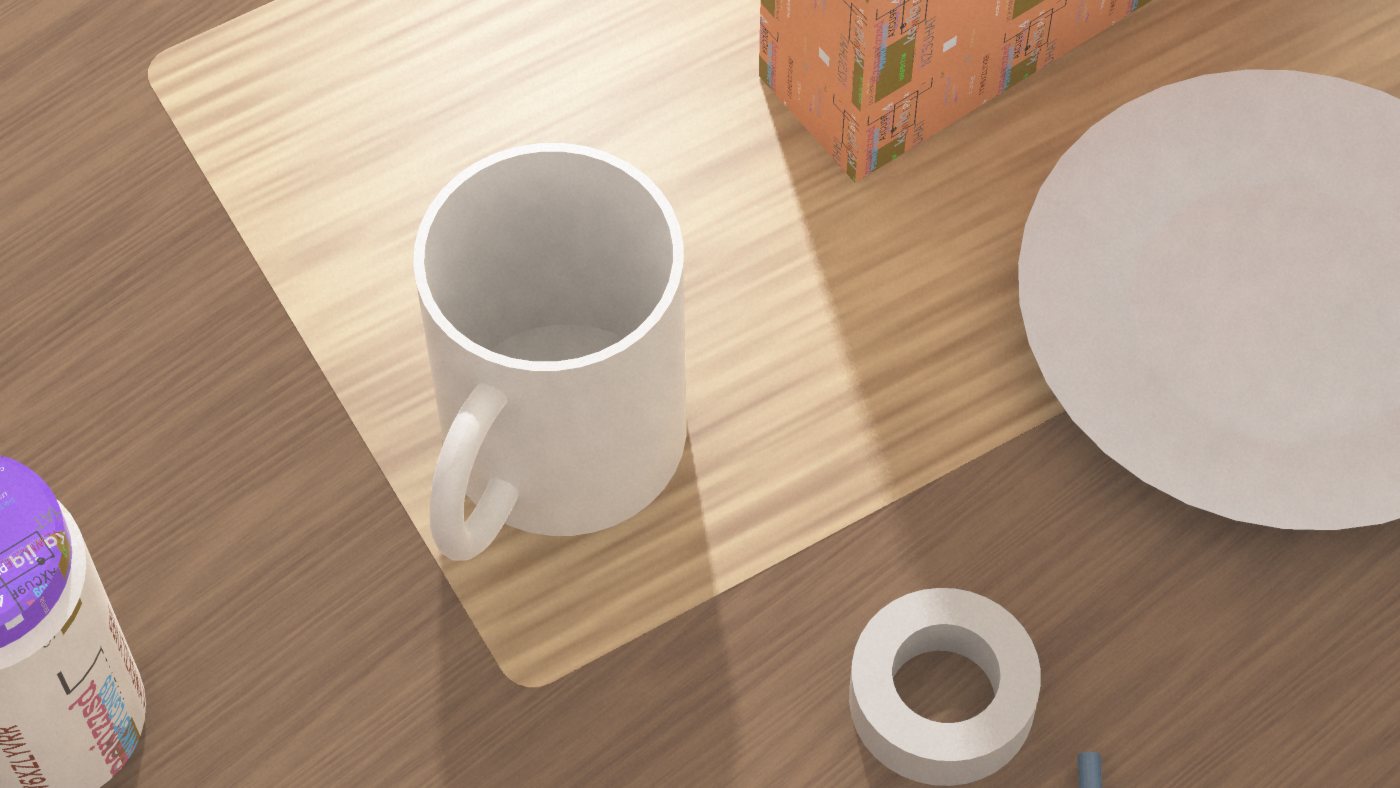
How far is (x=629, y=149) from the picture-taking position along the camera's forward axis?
0.974m

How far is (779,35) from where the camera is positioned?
37.52 inches

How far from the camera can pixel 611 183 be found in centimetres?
85.7

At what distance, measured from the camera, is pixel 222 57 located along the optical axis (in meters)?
0.993

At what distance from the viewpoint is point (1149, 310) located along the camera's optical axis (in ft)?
3.073

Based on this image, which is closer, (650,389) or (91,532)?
(650,389)

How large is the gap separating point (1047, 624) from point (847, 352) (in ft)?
0.370

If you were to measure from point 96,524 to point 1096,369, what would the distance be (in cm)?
31.7

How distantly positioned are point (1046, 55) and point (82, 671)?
39.0 cm

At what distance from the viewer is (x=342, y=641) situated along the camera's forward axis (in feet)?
2.904

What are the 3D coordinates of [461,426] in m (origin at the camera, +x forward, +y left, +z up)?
(0.820, 0.067, -0.009)

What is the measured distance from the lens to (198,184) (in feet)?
3.176

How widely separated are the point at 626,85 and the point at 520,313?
0.348 ft

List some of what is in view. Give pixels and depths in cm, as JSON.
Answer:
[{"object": "mug", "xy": [551, 295], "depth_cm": 91.9}, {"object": "plate", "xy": [1231, 294], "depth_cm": 94.0}]

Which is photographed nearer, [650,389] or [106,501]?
[650,389]

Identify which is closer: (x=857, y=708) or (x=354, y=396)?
(x=857, y=708)

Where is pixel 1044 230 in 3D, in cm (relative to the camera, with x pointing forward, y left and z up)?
(93.9, -11.1, 5.3)

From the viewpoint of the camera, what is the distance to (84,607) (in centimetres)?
78.7
